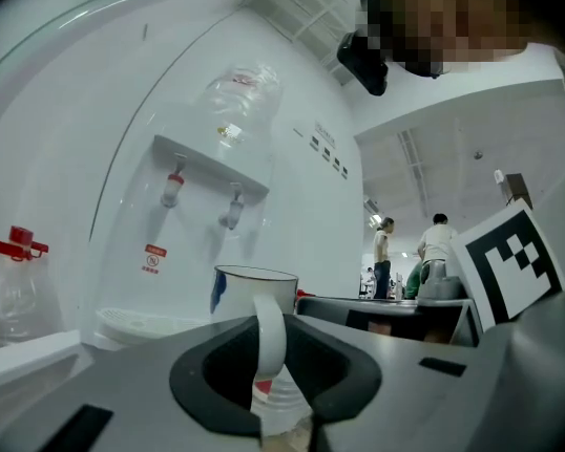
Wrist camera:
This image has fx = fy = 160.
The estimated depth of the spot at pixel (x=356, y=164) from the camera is one hundred forty-eight centimetres.
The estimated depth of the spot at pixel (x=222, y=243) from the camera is twenty-eight centimetres.
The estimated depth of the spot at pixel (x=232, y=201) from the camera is twenty-six centimetres.
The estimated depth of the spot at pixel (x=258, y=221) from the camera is thirty-three centimetres.
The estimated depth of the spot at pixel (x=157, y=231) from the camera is twenty-one centimetres.
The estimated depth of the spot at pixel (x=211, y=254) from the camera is twenty-seven centimetres.
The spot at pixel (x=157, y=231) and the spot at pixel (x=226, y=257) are thirteen centimetres apart.
